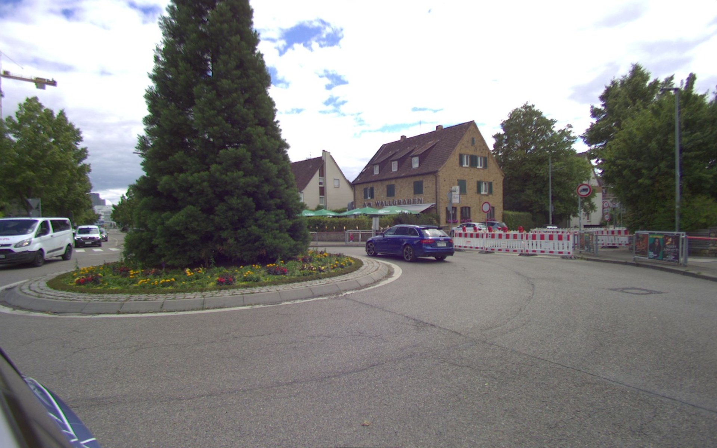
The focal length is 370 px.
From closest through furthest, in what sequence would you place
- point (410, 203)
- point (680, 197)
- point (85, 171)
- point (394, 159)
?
point (680, 197) → point (85, 171) → point (410, 203) → point (394, 159)

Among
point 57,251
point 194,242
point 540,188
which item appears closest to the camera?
point 194,242

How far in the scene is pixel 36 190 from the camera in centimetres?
2944

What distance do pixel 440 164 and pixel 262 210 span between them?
2923cm

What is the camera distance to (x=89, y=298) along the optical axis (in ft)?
25.0

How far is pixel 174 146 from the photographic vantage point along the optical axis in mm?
10719

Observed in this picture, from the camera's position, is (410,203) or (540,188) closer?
(410,203)

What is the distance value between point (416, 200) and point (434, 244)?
27.2m

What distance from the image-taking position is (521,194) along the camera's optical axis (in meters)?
50.6

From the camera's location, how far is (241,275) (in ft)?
30.9

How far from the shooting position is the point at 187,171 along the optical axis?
11738 millimetres

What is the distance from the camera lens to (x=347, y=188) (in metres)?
59.6

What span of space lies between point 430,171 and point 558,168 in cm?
1895

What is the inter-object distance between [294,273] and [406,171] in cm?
3420

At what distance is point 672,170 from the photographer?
1422 cm

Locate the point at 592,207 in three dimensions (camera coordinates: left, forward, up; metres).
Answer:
(-30.94, 48.04, 1.97)

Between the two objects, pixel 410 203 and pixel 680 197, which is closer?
pixel 680 197

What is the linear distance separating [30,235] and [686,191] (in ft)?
84.3

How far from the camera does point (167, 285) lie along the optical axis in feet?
28.2

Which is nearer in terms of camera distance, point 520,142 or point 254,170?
point 254,170

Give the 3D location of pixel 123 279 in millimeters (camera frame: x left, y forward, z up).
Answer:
(5495, 8932, -1331)

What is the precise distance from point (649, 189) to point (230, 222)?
52.7ft

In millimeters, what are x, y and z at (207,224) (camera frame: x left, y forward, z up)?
(4064, 10406, -42)
